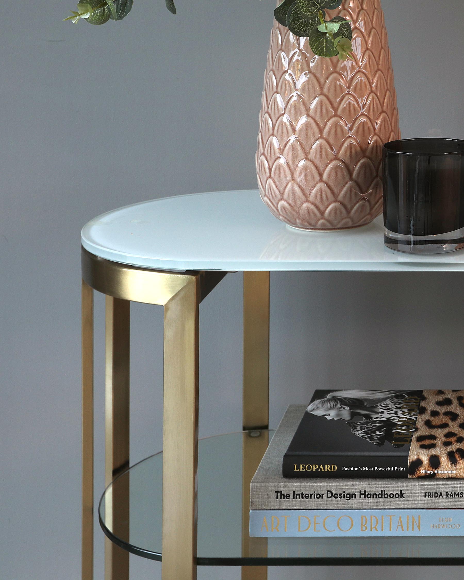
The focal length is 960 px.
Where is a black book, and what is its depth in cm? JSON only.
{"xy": [373, 435], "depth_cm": 89.5}
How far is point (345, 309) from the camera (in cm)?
117.1
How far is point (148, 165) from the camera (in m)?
1.158
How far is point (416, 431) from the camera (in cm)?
89.7
